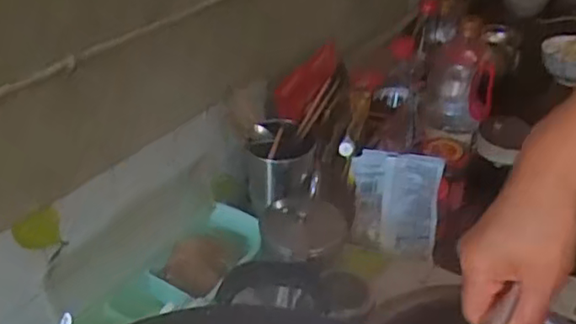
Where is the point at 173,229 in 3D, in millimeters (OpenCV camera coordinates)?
(-146, 86, 793)

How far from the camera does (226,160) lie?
2.633 feet

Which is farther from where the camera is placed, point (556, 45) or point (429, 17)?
point (556, 45)

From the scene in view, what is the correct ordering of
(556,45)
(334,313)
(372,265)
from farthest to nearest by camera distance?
1. (556,45)
2. (372,265)
3. (334,313)

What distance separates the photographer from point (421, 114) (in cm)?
100.3

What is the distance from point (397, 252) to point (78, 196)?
1.400ft

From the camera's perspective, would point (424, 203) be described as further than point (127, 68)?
Yes

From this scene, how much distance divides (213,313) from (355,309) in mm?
177

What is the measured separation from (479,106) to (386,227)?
0.939 feet

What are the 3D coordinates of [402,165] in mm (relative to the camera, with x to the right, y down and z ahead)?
(156, 5, 844)

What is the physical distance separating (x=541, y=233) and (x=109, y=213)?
46.8 cm

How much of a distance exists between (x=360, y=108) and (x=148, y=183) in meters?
0.36

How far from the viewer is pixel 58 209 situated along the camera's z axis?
0.64m

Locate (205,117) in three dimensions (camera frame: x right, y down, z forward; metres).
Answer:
(-0.102, -0.055, 0.764)

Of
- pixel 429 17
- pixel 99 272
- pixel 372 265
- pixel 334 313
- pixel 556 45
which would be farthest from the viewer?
pixel 556 45

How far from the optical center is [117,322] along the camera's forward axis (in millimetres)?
746

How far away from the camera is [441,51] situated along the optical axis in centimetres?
109.2

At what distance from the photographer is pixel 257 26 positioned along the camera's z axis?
2.859ft

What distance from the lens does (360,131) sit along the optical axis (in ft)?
3.15

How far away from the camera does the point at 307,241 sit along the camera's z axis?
0.71 metres

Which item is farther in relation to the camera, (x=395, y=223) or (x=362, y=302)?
(x=395, y=223)

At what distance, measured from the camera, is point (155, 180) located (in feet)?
2.45

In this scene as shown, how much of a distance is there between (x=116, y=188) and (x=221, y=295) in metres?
0.22
